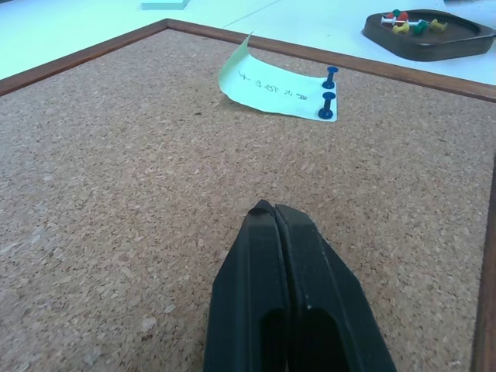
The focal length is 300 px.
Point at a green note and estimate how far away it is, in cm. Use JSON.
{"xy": [271, 81], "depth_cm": 20.6}
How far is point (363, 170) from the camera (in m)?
0.146
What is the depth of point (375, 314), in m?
0.097
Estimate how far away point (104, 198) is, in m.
0.133
